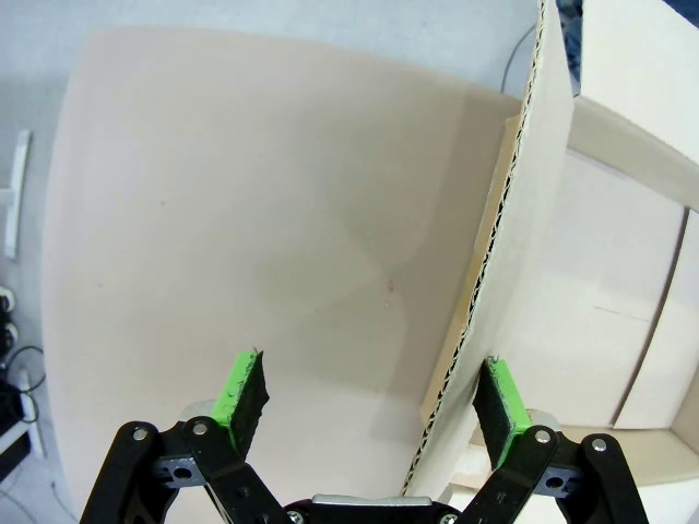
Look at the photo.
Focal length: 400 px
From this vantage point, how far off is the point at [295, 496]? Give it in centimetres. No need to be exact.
35 cm

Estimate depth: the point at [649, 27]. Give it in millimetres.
168 mm

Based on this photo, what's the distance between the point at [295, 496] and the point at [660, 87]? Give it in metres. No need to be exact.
0.45 m

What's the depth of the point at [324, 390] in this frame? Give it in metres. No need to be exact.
0.32 m

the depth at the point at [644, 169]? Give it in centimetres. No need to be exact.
25 cm

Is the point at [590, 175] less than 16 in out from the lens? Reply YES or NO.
YES

